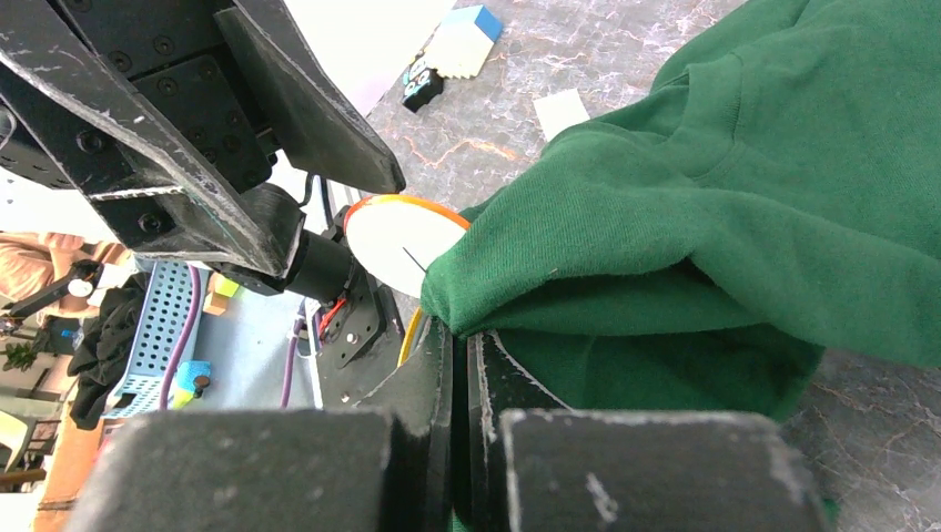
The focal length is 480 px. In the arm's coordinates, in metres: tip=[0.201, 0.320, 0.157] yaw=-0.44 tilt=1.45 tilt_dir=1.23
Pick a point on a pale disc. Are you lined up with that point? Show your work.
Pale disc: pixel (403, 229)
Where the gripper would land if it went straight down: (655, 408)
Error right in the image ≈ 0.012 m (measured parallel to the ground, though from here the point appears left of the landing spot)
Error up in the image ≈ 0.010 m
Image right, in the arm's axes = (cos(yaw), sin(yaw)) = (cos(-0.44), sin(-0.44)) = (0.905, -0.426)
Image up, in the arm's axes = (-sin(yaw), cos(yaw)) = (0.426, 0.905)
Move = error right * image right + error up * image up = 0.012 * (0.905, -0.426) + 0.010 * (0.426, 0.905) = (0.015, 0.004) m
Goal = tip + move = (0.201, 0.320) + (0.015, 0.004) = (0.216, 0.324) m
Length of the move = sqrt(0.015^2 + 0.004^2) = 0.016 m
Lined up (within 0.02 m)? 0.016 < 0.02, so yes
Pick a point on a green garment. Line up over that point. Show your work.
Green garment: pixel (710, 238)
Where the gripper would land if it went straight down: (655, 408)
Error right in the image ≈ 0.069 m
Error up in the image ≈ 0.015 m
Image right, in the arm's axes = (cos(yaw), sin(yaw)) = (cos(-0.44), sin(-0.44)) = (0.905, -0.426)
Image up, in the arm's axes = (-sin(yaw), cos(yaw)) = (0.426, 0.905)
Move = error right * image right + error up * image up = 0.069 * (0.905, -0.426) + 0.015 * (0.426, 0.905) = (0.069, -0.016) m
Goal = tip + move = (0.201, 0.320) + (0.069, -0.016) = (0.270, 0.304) m
Length of the move = sqrt(0.069^2 + (-0.016)^2) = 0.071 m
Lined up to begin with (within 0.02 m)? 0.071 >= 0.02, so no
